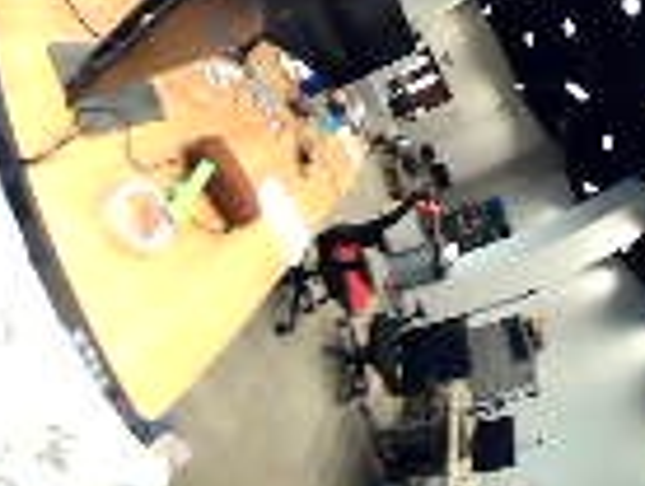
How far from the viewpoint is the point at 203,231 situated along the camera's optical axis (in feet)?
2.12

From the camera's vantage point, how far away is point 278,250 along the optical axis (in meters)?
0.86

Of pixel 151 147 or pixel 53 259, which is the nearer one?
pixel 53 259

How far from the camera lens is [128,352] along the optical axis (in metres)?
0.45

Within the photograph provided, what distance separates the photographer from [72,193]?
0.41 m

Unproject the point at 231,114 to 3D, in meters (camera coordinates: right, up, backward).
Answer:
(-0.224, 0.326, -0.865)

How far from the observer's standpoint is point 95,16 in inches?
18.58

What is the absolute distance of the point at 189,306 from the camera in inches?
22.57

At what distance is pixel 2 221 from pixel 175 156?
39.9 centimetres

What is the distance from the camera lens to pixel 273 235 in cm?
86.3

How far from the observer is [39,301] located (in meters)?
0.30

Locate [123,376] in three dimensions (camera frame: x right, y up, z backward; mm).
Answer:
(-244, -191, -429)

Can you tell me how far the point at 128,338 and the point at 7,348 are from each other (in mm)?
199

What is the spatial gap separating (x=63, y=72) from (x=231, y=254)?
45.6 centimetres

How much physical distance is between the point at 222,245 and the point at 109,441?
413 mm

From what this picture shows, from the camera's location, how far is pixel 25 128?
13.14 inches

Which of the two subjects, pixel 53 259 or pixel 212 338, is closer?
pixel 53 259

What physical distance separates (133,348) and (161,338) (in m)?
0.05

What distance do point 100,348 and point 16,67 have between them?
407 mm

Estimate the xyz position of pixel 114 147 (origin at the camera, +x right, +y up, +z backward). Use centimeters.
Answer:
(-32.7, 14.5, -49.5)
